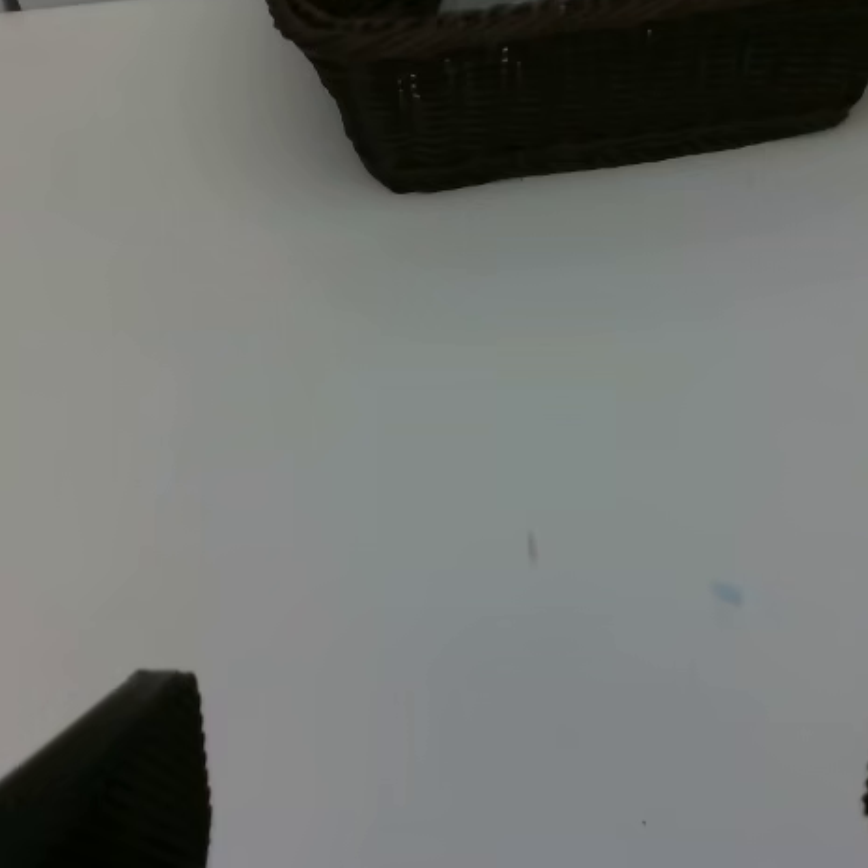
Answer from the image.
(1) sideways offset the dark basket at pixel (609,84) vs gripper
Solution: 4.6 centimeters right.
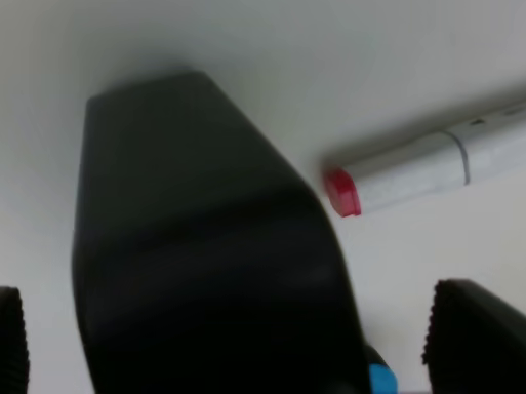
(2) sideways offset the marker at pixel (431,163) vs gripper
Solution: 5.9 centimeters right.
